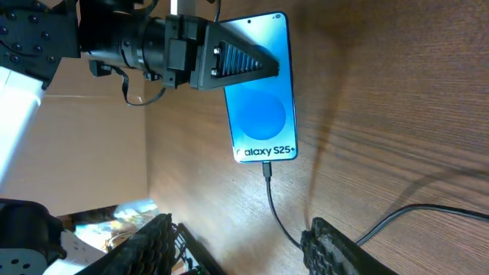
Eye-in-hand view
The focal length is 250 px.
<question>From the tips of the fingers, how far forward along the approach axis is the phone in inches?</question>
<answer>7.4 inches</answer>
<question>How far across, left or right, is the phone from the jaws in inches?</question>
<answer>right by 0.7 inches</answer>
